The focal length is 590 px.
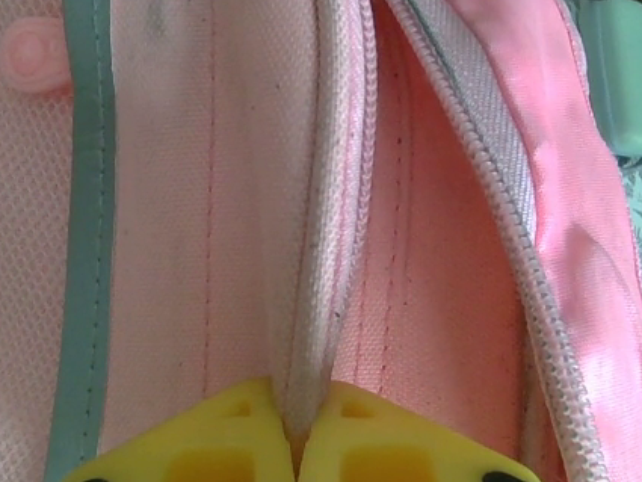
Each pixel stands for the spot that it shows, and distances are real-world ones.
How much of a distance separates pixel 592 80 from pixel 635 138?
0.075 metres

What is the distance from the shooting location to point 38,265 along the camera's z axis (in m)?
0.111

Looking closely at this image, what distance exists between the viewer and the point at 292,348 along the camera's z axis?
0.078m

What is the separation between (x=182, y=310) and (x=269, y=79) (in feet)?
0.145

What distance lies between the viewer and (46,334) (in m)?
0.112

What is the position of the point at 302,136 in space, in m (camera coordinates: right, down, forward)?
(-0.003, -0.015, 0.083)

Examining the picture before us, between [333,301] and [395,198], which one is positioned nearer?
[333,301]

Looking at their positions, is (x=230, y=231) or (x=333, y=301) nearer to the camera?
(x=333, y=301)

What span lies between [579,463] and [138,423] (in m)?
0.073

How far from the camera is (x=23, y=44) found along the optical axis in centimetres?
10.1

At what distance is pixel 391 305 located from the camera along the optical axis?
0.107 meters

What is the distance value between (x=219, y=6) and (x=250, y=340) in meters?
0.055

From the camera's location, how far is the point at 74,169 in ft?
0.356

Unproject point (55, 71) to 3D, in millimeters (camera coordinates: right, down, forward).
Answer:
(-49, -31, 103)

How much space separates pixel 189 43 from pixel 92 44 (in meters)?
0.019

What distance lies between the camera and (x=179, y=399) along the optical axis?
10.5cm

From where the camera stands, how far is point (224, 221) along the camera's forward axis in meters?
0.099

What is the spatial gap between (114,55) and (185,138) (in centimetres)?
2.1

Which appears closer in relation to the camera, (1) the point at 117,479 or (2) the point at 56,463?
(1) the point at 117,479

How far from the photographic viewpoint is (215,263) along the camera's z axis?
0.330ft

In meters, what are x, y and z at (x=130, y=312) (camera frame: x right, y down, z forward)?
(-0.035, 0.013, 0.109)
